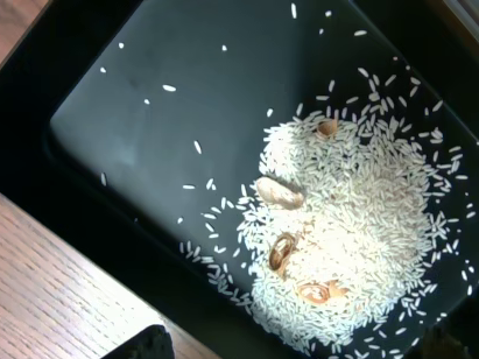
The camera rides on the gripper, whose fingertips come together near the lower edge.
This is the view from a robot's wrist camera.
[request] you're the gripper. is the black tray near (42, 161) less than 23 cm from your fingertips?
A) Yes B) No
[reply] A
